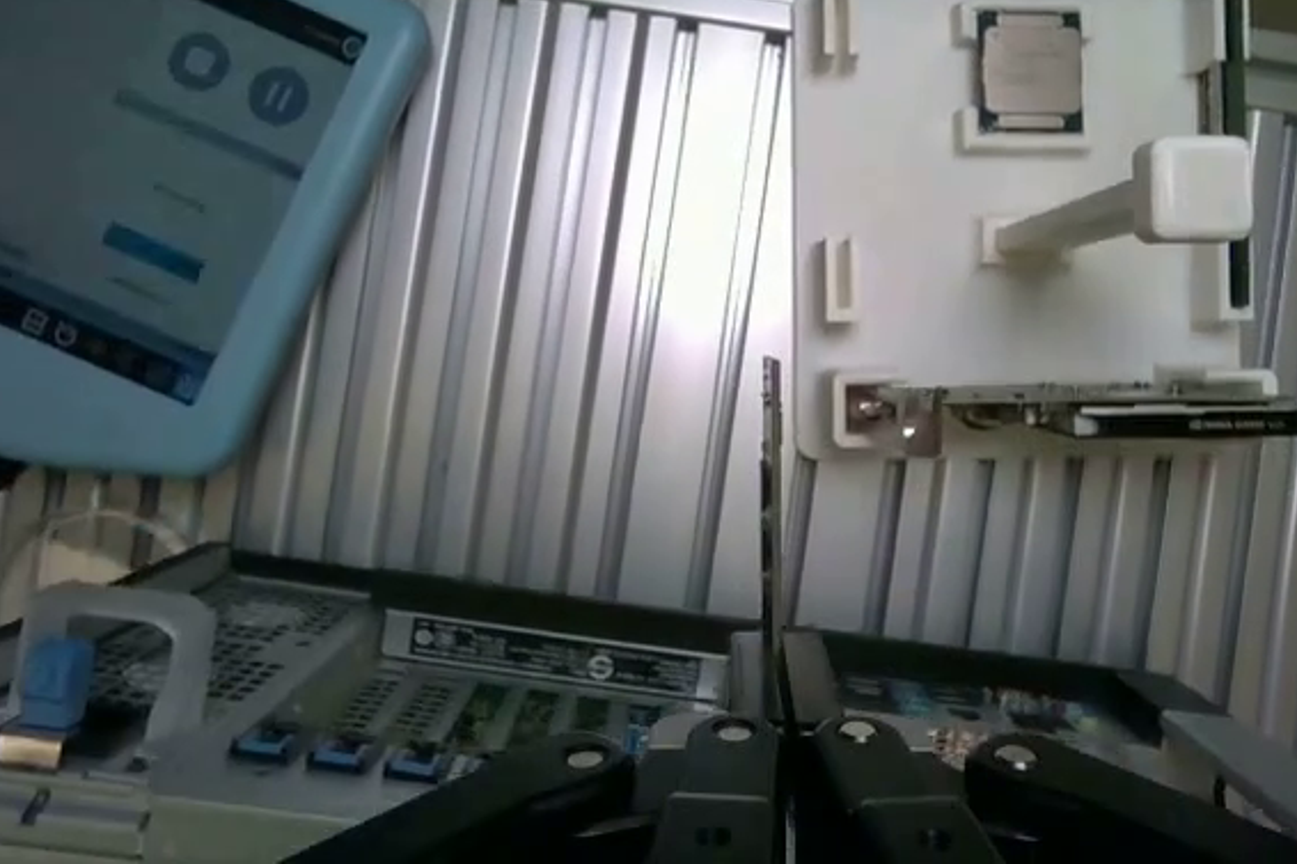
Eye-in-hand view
Question: Do you know how wide the square silver processor chip is?
Answer: 43 mm

Question: Distance of the white holder block at (1188, 189) from the lens?
Answer: 251 mm

Question: Estimate the camera's range to the white plastic holder tray.
Answer: 392 mm

